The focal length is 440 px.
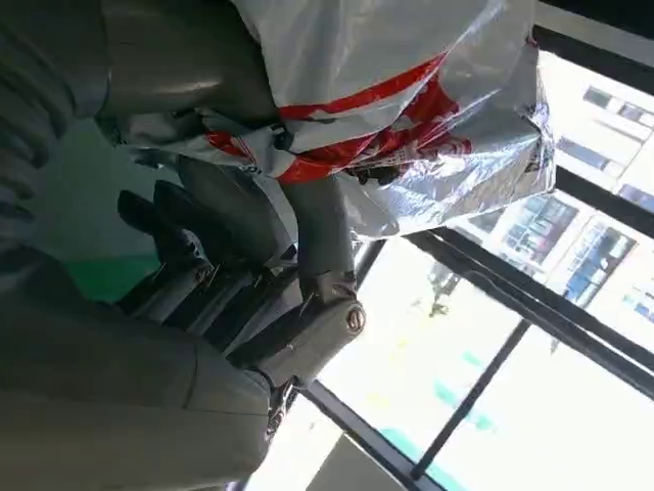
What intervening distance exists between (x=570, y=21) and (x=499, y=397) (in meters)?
2.28

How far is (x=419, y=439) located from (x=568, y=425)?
722mm

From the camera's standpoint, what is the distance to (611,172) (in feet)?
6.83

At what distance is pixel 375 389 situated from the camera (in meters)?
2.39

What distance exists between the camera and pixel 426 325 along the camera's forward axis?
7.576 feet

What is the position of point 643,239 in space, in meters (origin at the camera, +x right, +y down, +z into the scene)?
(1.476, -0.026, 2.024)

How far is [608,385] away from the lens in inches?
79.52

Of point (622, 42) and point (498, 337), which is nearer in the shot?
point (622, 42)

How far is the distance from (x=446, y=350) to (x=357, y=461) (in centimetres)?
74.3

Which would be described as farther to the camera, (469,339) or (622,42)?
(469,339)

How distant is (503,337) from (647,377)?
2.090 ft

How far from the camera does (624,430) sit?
1.98m

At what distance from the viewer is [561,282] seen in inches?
85.51

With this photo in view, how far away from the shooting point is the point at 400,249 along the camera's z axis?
2.38 metres

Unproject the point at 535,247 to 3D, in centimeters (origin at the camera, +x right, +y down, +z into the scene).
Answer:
(106.1, 0.8, 222.2)

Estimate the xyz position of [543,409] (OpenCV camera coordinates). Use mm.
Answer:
(1053, 799, 2120)

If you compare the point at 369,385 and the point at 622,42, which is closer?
the point at 622,42

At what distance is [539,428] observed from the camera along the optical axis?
6.976 feet

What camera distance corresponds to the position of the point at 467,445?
2.26 metres

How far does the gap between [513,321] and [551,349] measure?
22.1 centimetres

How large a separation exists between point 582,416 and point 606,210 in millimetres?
984
